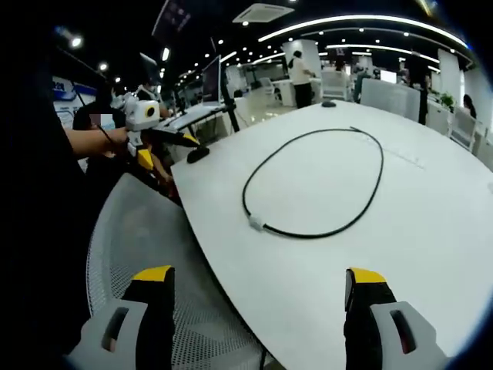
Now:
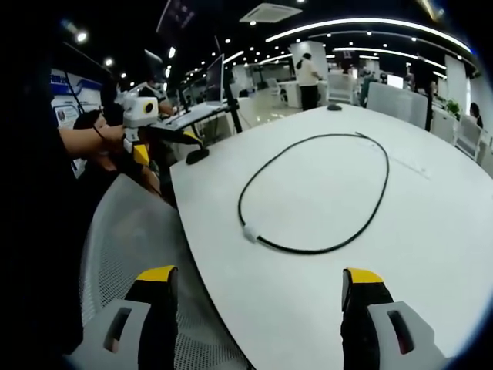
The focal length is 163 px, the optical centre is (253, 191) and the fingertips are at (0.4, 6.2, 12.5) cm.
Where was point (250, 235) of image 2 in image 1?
[256, 224]
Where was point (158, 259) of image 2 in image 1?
[165, 254]
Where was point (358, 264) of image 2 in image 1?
[358, 257]
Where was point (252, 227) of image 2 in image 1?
[257, 216]
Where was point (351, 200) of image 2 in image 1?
[347, 189]
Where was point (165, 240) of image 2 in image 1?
[171, 235]
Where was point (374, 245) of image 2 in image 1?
[371, 231]
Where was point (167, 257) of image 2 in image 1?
[174, 252]
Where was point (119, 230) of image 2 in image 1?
[125, 226]
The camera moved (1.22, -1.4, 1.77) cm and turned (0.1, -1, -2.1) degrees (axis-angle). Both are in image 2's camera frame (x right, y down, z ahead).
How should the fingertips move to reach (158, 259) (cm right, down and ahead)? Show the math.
In image 1: (165, 254)
Lens distortion: too large to triangulate
Estimated depth ≈ 24.7 cm
Right of the camera ≈ -17.8 cm
Down from the camera ≈ 12.6 cm
From the fingertips = (right, down, depth) − fingertips = (-17.8, 12.6, 24.7) − (0.4, 6.2, 12.5) = (-18.2, 6.4, 12.2) cm
If I closed now, would that point be between the fingertips? no
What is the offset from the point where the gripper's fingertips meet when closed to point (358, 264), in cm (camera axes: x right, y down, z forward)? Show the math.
In image 1: (358, 257)
Lens distortion: too large to triangulate
Estimated depth ≈ 19.1 cm
Right of the camera ≈ 15.7 cm
Down from the camera ≈ 10.9 cm
From the fingertips = (right, down, depth) − fingertips = (15.7, 10.9, 19.1) − (0.4, 6.2, 12.5) = (15.3, 4.7, 6.6) cm
If I closed now, would that point be between the fingertips? no
